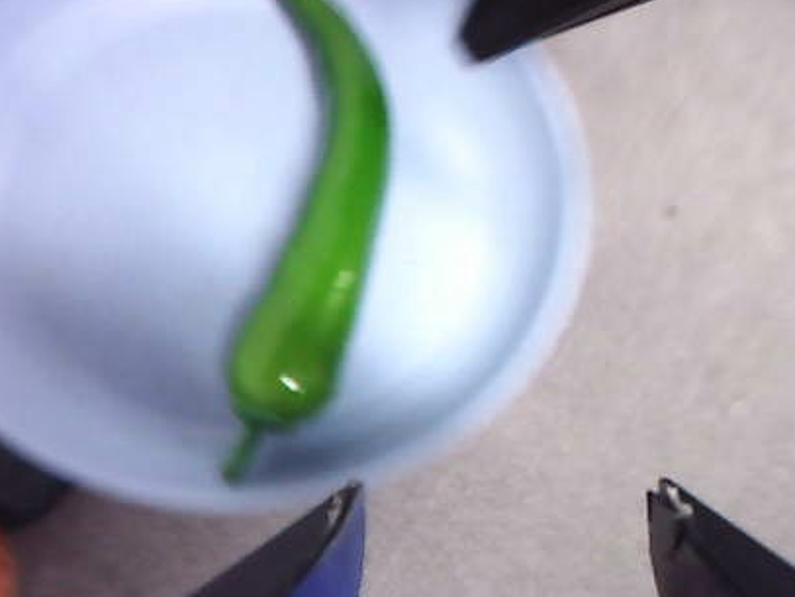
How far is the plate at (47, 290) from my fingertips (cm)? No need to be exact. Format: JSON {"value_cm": 19}
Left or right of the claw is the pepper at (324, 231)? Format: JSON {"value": "left"}
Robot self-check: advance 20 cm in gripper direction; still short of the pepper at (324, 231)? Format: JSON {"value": false}
